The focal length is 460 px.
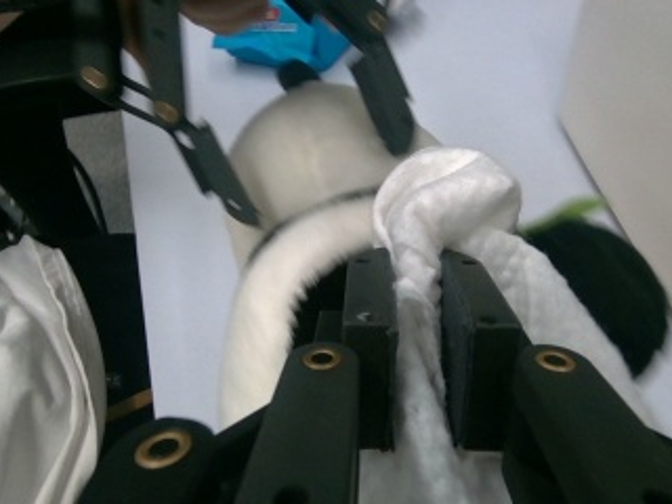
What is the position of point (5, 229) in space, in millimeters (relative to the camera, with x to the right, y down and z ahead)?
(-960, -64, 1384)

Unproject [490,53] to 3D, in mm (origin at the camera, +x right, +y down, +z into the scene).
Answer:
(145, -186, 418)

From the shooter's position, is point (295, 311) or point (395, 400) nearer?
point (395, 400)

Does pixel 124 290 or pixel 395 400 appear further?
pixel 124 290

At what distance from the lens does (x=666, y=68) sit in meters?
0.205

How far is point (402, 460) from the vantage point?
76 millimetres

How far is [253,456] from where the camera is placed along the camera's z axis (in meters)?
0.052

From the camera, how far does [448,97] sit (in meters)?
0.388

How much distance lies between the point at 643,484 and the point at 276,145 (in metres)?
0.162

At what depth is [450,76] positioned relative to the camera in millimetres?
405

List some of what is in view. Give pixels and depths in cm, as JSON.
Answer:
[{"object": "bunched white wipe", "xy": [452, 194], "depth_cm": 11.1}, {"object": "panda", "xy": [309, 135], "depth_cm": 17.9}]

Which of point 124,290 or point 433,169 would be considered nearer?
point 433,169

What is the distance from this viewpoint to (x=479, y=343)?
2.83 inches

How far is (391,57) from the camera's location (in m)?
0.167

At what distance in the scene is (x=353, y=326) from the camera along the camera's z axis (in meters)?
0.074

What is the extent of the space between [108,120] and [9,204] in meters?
0.443

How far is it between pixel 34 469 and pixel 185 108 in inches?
10.89

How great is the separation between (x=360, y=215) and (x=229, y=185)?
49 millimetres
